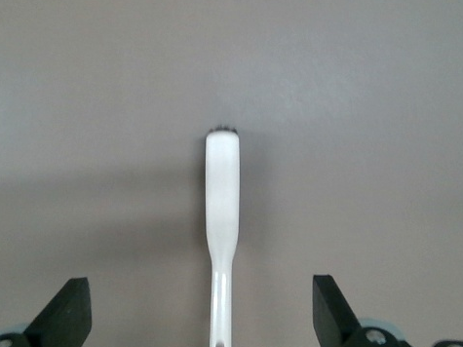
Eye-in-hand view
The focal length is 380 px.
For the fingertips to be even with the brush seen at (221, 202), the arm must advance 26.8 cm.
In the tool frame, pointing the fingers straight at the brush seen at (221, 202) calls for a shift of 0.8 cm right and 3.7 cm down.
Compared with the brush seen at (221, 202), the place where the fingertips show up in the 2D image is lower.
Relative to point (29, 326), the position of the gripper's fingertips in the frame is higher.
